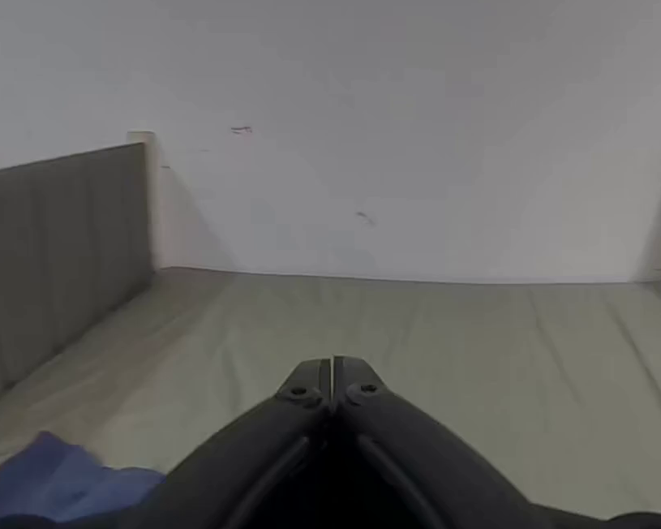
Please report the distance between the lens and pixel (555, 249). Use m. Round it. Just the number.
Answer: 1.16
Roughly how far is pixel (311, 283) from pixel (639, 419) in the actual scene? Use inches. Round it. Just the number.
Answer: 32
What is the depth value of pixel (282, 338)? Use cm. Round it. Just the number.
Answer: 91
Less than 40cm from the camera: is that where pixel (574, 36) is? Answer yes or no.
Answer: no
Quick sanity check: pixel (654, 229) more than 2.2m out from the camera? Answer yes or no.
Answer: no
